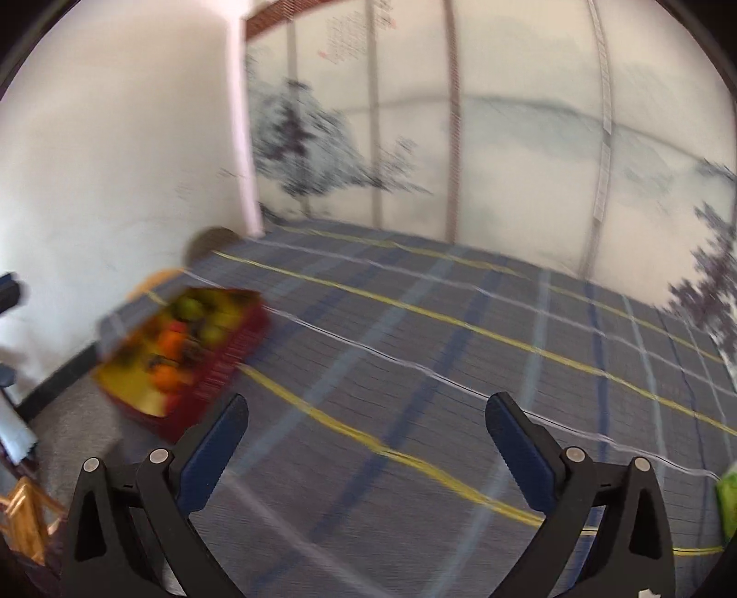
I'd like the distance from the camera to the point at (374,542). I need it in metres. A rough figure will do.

0.16 metres

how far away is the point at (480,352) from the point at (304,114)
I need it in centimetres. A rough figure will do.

148 centimetres

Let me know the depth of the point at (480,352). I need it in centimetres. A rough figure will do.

33 centimetres

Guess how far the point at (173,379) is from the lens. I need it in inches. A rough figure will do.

11 inches

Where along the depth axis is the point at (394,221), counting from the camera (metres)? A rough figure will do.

1.21 metres

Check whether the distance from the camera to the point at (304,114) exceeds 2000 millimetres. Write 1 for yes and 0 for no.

0

